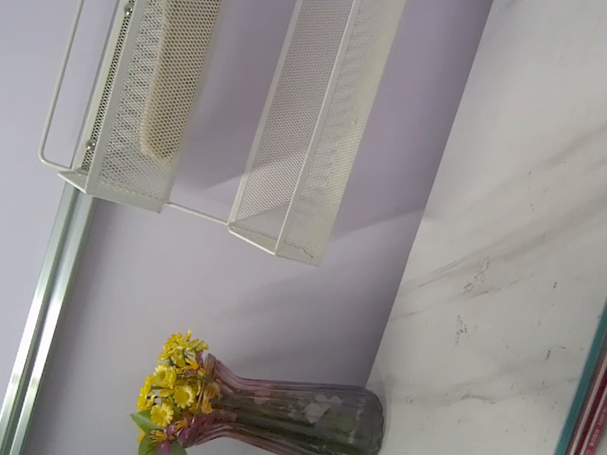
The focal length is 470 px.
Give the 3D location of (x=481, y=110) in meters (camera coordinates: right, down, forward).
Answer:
(0.218, -0.131, 0.558)

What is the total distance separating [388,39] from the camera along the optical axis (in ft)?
1.701

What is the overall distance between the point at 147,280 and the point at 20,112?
0.687 feet

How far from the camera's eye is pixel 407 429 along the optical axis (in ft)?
1.613

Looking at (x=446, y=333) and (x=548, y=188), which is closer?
(x=548, y=188)

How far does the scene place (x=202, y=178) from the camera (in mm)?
612

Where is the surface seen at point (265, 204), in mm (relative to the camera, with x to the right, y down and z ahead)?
(-40, -24, 592)

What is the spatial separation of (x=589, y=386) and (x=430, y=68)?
1.588 ft

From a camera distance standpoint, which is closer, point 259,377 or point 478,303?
point 478,303

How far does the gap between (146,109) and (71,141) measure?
154 millimetres

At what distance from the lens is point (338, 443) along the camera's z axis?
0.533 metres

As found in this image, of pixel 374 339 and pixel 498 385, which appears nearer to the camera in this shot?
pixel 498 385

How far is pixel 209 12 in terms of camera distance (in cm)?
49.0

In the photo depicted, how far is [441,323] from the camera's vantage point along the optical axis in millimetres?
493

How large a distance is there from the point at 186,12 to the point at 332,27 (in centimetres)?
17.7

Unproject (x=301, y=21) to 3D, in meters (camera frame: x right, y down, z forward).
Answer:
(0.004, -0.223, 0.593)

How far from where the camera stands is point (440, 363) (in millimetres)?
468

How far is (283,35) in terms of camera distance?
24.02 inches

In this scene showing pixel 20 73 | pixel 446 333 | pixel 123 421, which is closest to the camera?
pixel 446 333

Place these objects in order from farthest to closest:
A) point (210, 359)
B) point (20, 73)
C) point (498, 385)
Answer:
point (20, 73)
point (210, 359)
point (498, 385)

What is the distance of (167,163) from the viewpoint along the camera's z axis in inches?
19.46

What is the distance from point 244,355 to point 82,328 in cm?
19.1

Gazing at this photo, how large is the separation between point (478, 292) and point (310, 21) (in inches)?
14.05
